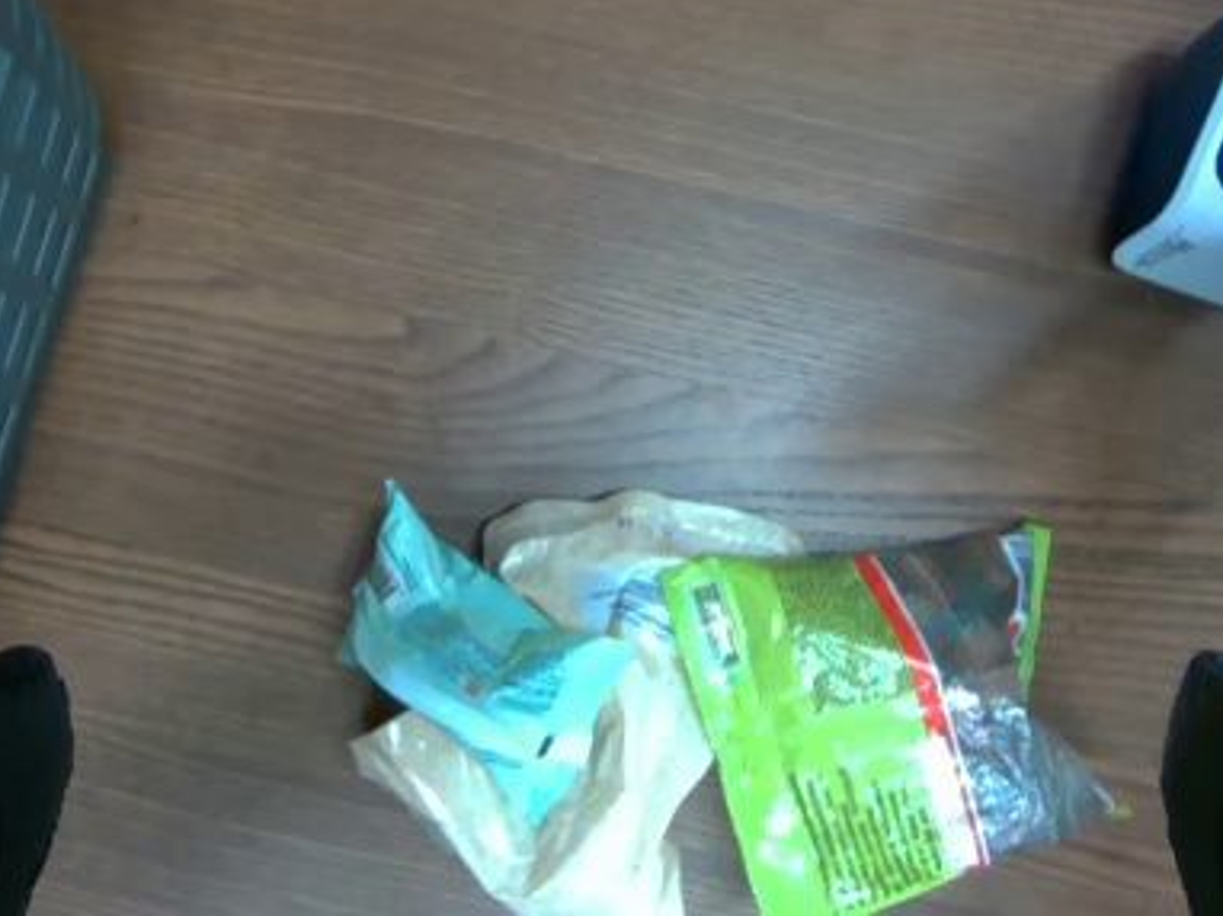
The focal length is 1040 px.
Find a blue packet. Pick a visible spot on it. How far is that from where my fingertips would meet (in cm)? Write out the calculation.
Where the fingertips would meet: at (593, 710), depth ≈ 9.5 cm
Blue packet: at (510, 677), depth ≈ 36.9 cm
Forward = object depth - fingertip depth = 36.9 - 9.5 = 27.4 cm
Right of the fingertips ≈ -3.2 cm
Down from the fingertips ≈ 8.5 cm
Total distance = sqrt(forward^2 + right^2 + down^2) = sqrt(27.4^2 + (-3.2)^2 + 8.5^2) = 28.9 cm
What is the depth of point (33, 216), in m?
0.388
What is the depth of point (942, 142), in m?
0.492
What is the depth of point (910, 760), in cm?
38.9
